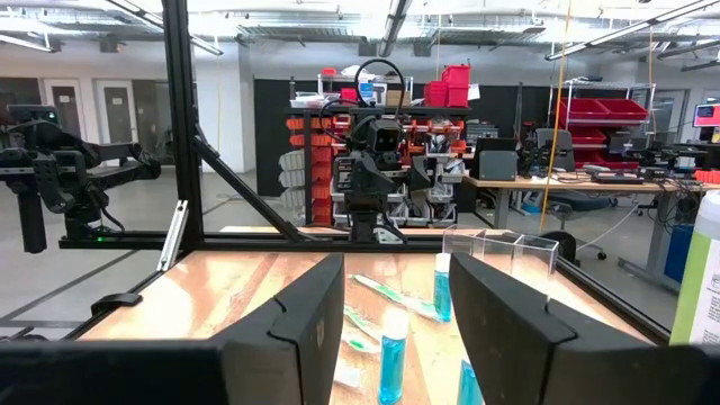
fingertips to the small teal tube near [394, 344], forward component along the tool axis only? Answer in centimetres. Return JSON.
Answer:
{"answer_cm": 17}
